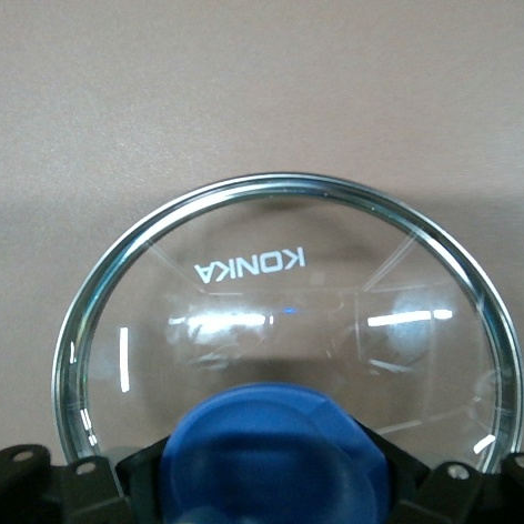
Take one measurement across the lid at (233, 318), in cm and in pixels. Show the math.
True span: about 17.5 cm
Edges: (68, 314), (511, 325)
Span in the image = sqrt((511 - 68)^2 + (325 - 314)^2) = 443 px
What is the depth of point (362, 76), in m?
0.19
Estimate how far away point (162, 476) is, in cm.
10.6
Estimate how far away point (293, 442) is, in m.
0.11
